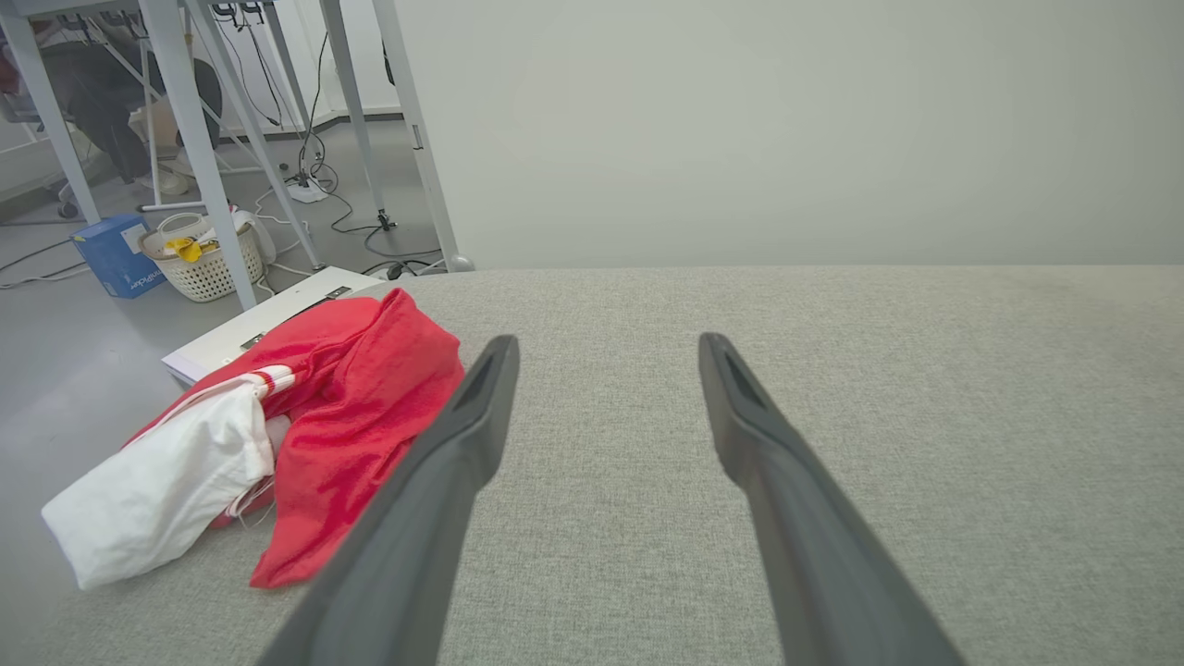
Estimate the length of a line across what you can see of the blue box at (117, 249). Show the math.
True size ≈ 19.5 cm
Edge pixels: (103, 220), (140, 294)
Size in the image = √((140 - 103)² + (294 - 220)²) = 83 px
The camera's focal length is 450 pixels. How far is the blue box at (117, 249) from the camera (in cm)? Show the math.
Depth = focal length × true size / size in the image = 450 × 19.5 / 83 = 105.7 cm
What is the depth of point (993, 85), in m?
0.47
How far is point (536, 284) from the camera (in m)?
0.42
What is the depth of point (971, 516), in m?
0.21
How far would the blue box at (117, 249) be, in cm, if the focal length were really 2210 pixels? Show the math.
Depth = focal length × true size / size in the image = 2210 × 19.5 / 83 = 519.2 cm
